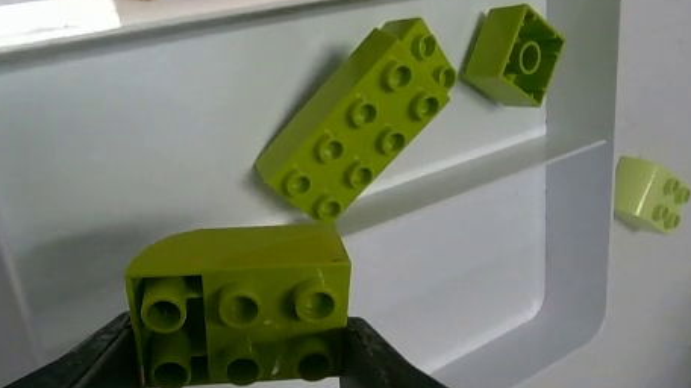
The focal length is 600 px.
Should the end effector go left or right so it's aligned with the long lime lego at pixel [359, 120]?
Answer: To line up with the long lime lego at pixel [359, 120], the gripper must shift right.
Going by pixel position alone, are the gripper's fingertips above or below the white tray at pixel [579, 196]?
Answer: In the camera image, the gripper's fingertips are below the white tray at pixel [579, 196].
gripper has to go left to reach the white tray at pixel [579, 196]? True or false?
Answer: False
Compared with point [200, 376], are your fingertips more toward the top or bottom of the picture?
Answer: The fingertips are nearer the top of the picture than point [200, 376].
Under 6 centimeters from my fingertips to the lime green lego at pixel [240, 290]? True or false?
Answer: True
